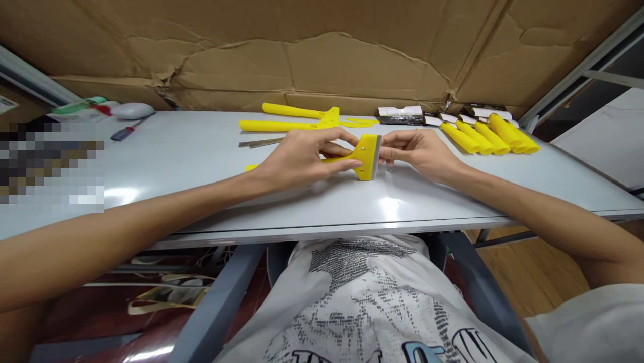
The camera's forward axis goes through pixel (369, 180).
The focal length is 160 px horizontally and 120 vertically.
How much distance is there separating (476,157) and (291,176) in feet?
1.16

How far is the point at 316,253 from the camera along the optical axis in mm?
377

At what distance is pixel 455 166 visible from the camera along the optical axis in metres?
0.20

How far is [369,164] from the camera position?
23.7 cm

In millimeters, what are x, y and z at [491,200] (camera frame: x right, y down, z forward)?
(162, 36, 214)

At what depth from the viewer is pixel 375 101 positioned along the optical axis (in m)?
0.41

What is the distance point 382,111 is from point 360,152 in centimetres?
27.0

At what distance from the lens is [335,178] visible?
260 millimetres

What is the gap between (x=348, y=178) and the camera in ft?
0.87

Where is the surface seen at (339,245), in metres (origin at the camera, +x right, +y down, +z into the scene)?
(-0.065, 0.195, 0.361)

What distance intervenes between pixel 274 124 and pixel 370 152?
25.4cm

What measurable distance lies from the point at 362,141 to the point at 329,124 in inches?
8.13

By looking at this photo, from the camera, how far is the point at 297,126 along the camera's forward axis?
34.1 centimetres

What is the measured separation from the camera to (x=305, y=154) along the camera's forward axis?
0.561 feet

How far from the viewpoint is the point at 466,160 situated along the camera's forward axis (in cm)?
33.0

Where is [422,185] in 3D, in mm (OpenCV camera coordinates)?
(89, 11, 265)

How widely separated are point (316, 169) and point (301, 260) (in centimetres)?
32.9
